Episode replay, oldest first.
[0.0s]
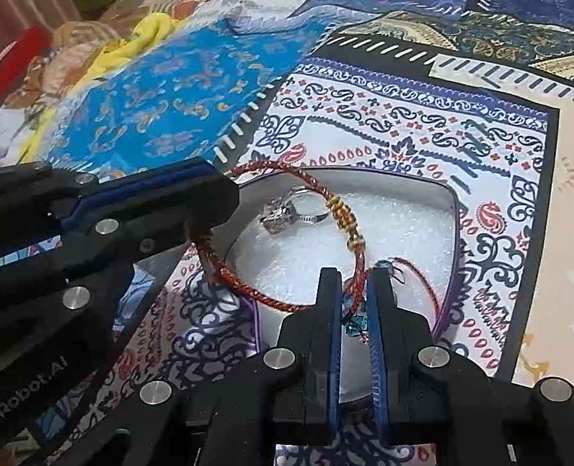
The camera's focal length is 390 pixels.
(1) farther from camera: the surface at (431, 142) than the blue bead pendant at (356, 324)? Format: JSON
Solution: {"value": true}
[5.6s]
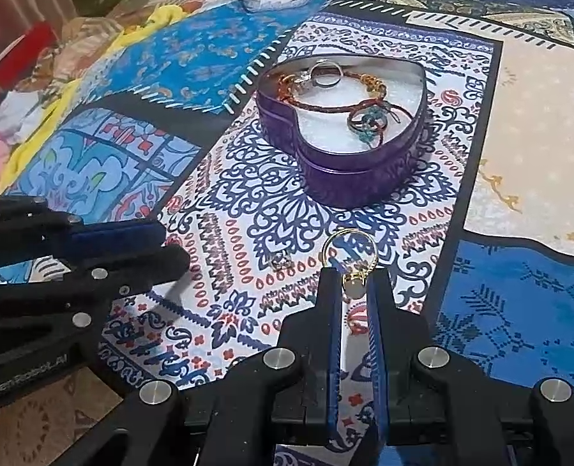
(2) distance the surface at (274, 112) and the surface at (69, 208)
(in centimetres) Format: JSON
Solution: {"value_cm": 16.9}
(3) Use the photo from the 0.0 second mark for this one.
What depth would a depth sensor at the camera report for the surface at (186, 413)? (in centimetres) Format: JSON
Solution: {"value_cm": 7.4}
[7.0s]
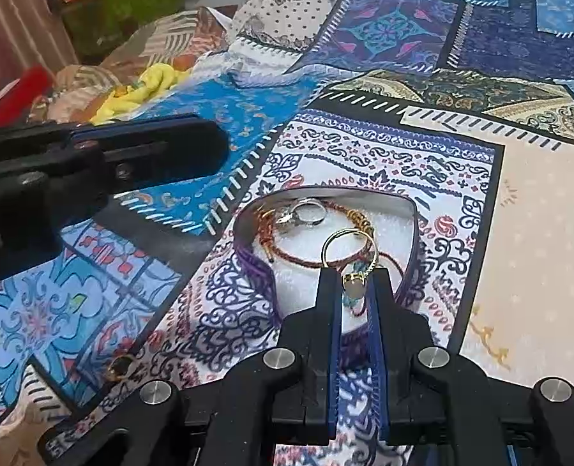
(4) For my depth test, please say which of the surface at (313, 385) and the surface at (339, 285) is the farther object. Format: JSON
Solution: {"value": "surface at (339, 285)"}
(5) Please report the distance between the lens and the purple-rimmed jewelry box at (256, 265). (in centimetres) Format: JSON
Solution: {"value_cm": 20.4}
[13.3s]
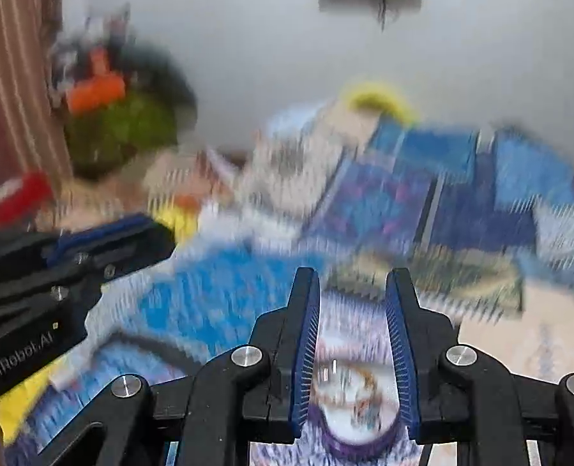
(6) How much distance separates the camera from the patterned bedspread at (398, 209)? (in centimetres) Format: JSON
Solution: {"value_cm": 71.1}
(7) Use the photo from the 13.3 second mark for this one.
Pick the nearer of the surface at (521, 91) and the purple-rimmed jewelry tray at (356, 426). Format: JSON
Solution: {"value": "purple-rimmed jewelry tray at (356, 426)"}
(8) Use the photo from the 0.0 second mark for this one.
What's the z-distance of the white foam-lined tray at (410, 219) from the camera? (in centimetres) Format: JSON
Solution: {"value_cm": 15.1}
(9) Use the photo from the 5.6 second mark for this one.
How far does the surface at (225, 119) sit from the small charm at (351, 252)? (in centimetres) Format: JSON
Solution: {"value_cm": 15.6}
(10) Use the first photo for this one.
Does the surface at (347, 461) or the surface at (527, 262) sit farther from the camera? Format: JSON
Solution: {"value": "surface at (527, 262)"}
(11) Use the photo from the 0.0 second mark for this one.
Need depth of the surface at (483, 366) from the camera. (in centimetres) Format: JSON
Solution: {"value_cm": 13.7}
